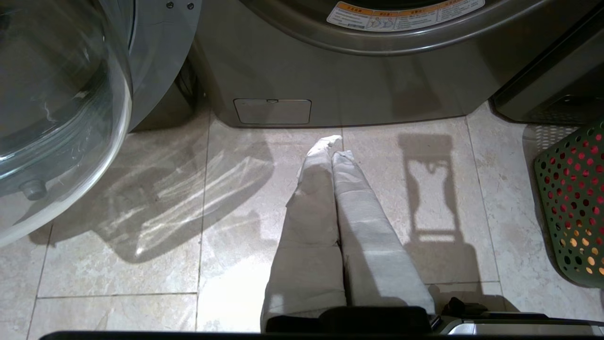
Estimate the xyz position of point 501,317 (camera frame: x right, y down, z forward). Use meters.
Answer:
(0.307, 0.220, 0.469)

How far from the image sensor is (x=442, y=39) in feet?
1.644

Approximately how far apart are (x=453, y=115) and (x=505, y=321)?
0.488m

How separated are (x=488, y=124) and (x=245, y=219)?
0.663 meters

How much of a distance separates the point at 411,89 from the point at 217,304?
23.67 inches

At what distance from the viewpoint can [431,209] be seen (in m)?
0.723

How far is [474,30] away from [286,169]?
1.501 ft

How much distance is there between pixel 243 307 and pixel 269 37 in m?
0.526

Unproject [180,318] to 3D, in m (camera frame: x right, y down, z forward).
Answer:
(-0.253, 0.300, 0.637)

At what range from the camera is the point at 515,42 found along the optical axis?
0.520m

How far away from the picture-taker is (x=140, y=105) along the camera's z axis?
379 millimetres

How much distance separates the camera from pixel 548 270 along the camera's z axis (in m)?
0.685

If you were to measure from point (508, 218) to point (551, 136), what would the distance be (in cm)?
26.3

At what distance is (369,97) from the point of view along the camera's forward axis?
0.642m

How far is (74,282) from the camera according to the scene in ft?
2.141

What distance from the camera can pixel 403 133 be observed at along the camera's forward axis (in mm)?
780

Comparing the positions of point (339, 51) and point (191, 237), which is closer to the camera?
point (339, 51)

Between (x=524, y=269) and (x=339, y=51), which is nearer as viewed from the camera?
(x=339, y=51)

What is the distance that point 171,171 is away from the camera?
0.724 meters

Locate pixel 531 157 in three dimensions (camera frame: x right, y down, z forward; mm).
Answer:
(578, -41, 768)

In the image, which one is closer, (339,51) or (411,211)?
(339,51)
